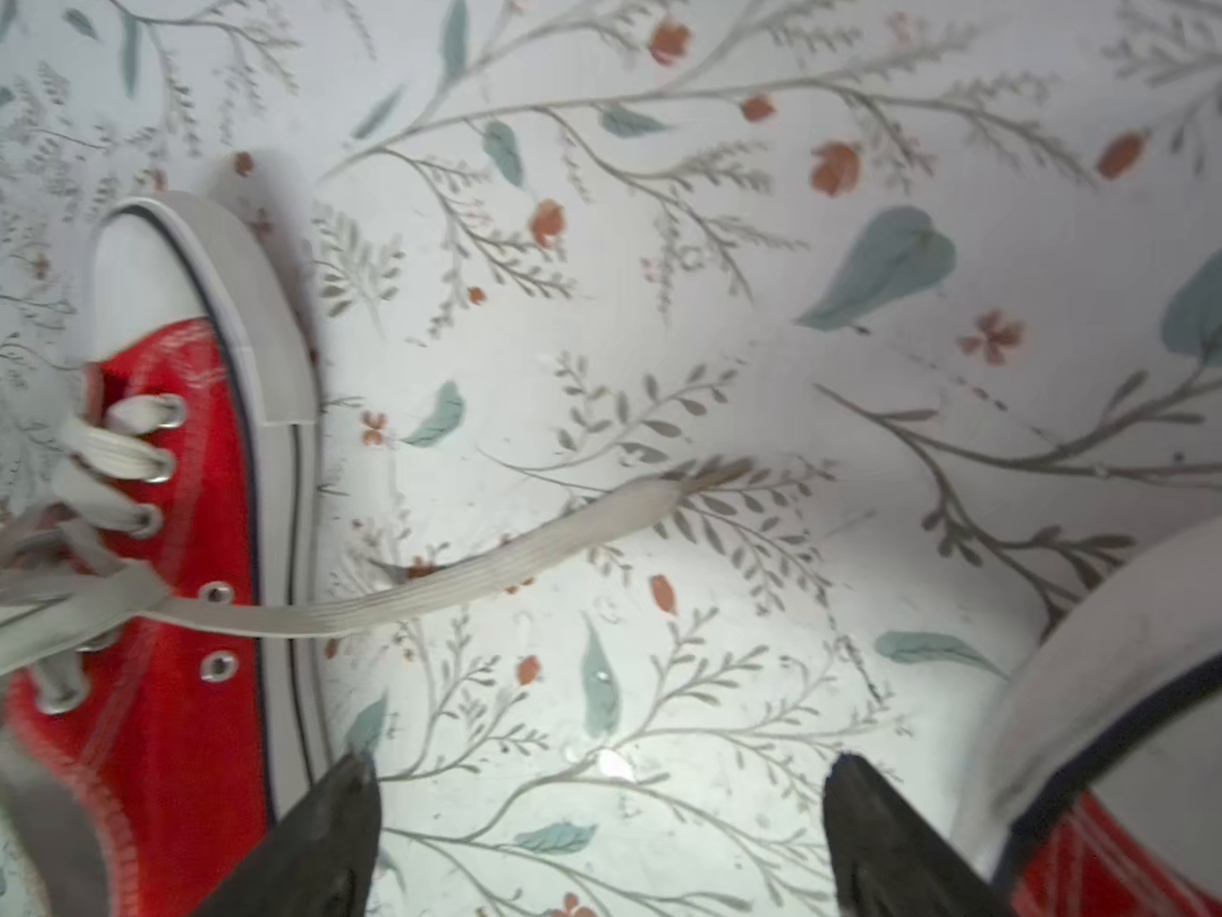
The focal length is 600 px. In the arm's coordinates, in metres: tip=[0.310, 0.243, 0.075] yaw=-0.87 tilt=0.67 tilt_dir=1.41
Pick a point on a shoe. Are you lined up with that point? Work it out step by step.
Shoe: at (136, 593)
Spot straight below the gripper: (723, 672)
Offset right in the picture ≈ -0.145 m
Offset up in the picture ≈ 0.015 m
Picture right, in the arm's axes = (cos(yaw), sin(yaw)) = (cos(-0.87), sin(-0.87)) = (0.645, -0.764)
Picture up, in the arm's axes = (-sin(yaw), cos(yaw)) = (0.764, 0.645)
Move = offset right · picture right + offset up · picture up = -0.145 · (0.645, -0.764) + 0.015 · (0.764, 0.645) = (-0.082, 0.120) m
New position = tip + move = (0.310, 0.243) + (-0.082, 0.120) = (0.228, 0.363) m
Length of the move = √((-0.082)² + 0.120²) = 0.145 m
Lined up (within 0.02 m)? 0.145 ≥ 0.02, so no
